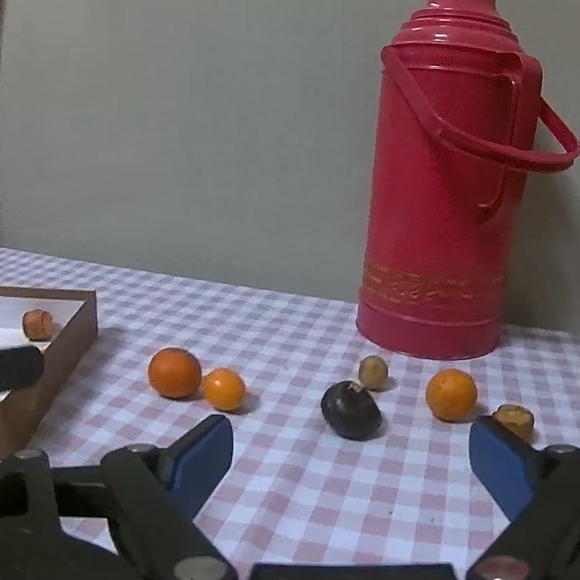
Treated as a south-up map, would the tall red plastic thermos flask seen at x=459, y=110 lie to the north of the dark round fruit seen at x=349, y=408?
No.
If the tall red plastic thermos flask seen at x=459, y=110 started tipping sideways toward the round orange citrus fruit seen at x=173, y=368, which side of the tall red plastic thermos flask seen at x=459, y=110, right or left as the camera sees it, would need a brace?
Left.
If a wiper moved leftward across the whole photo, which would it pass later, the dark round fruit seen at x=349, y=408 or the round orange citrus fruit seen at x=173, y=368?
The round orange citrus fruit.
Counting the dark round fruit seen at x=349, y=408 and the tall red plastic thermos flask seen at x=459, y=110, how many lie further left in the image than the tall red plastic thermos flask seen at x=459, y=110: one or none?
One.
